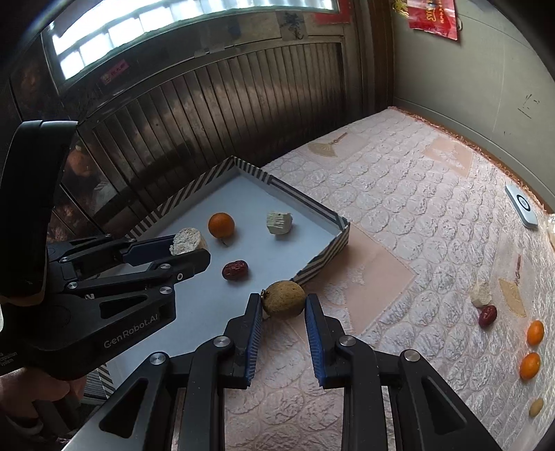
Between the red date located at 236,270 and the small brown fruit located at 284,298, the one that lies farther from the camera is the red date.
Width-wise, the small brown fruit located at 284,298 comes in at 2.4 cm.
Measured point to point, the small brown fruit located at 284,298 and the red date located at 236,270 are 11.7 cm apart.
